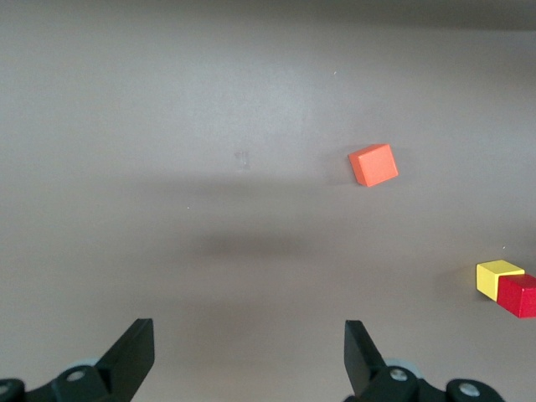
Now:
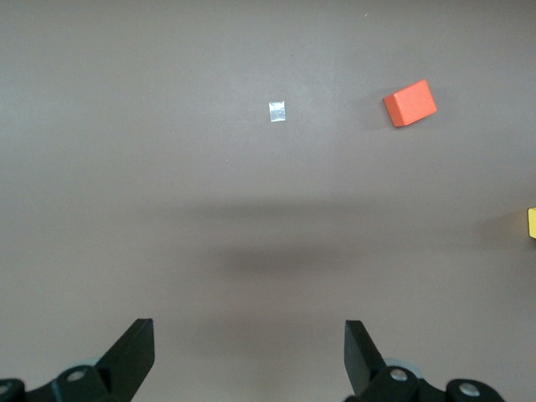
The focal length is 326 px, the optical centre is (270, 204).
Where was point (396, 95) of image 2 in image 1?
[361, 157]
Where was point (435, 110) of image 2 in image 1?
[396, 174]
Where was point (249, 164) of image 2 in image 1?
[211, 211]
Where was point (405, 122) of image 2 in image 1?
[368, 184]
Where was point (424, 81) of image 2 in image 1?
[387, 146]
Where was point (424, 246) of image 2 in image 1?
[380, 297]
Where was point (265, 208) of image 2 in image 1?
[226, 255]
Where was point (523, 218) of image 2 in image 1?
[472, 271]
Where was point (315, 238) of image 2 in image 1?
[275, 286]
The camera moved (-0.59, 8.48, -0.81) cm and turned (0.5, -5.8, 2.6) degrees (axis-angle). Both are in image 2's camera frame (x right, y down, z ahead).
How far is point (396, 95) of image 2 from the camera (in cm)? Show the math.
Match in image 1: (361, 157)
Lens distortion: small
Corrected for the turn = (361, 157) rotated by (-0.5, 5.8, -2.6) degrees = (395, 153)
Parallax in y = 153 - 95 = 58 px
Pixels from centre = 153 - 204 = -51 px
Depth = (focal length * move down - pixels from centre * move ahead) / parallax = (326 * 8.48 - (-51) * (-0.81)) / 58 = (2764.48 - 41.31) / 58 = 2723.17 / 58 = 47.0 cm
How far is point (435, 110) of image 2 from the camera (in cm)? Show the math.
Match in image 1: (396, 174)
Lens distortion: small
Corrected for the turn = (396, 174) rotated by (-0.5, 5.8, -2.6) degrees = (434, 169)
Parallax in y = 169 - 110 = 59 px
Pixels from centre = 169 - 204 = -35 px
Depth = (focal length * move down - pixels from centre * move ahead) / parallax = (326 * 8.48 - (-35) * (-0.81)) / 59 = (2764.48 - 28.35) / 59 = 2736.13 / 59 = 46.4 cm
